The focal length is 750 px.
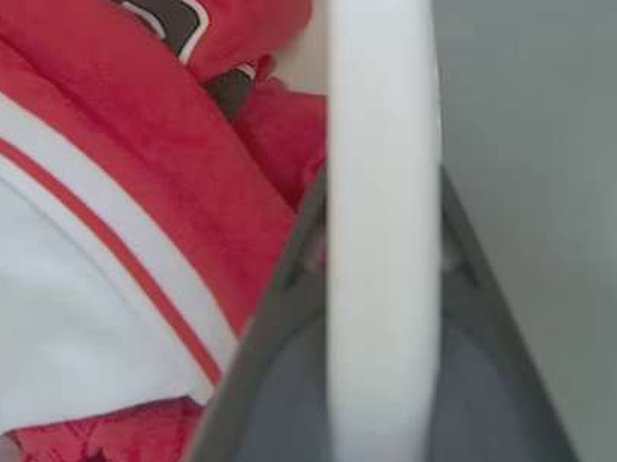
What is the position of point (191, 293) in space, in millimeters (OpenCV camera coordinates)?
(-28, 15, 188)

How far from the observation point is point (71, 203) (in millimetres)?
185

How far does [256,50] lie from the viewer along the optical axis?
0.675 ft

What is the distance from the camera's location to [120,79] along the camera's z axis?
0.19 m

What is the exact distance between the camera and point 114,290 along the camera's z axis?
187 mm

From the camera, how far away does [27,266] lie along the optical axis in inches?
7.52

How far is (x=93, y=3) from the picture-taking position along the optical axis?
0.19m

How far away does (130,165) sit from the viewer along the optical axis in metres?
0.19

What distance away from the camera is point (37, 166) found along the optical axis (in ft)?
0.61

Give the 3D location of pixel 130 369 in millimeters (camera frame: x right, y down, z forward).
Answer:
(-43, 33, 192)

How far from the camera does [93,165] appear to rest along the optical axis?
0.19 m

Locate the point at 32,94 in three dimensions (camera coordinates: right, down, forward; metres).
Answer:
(-0.070, -0.035, 0.190)
